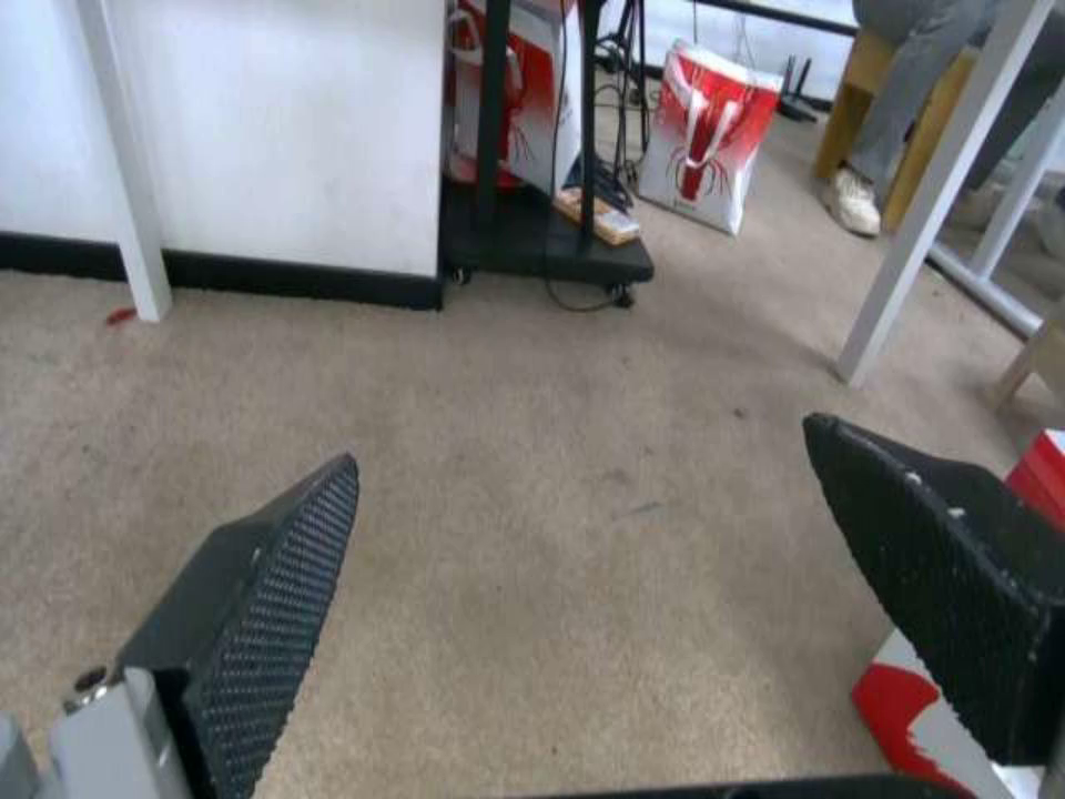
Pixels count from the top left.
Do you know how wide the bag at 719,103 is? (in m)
0.264 metres

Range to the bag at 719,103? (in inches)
52.9 inches

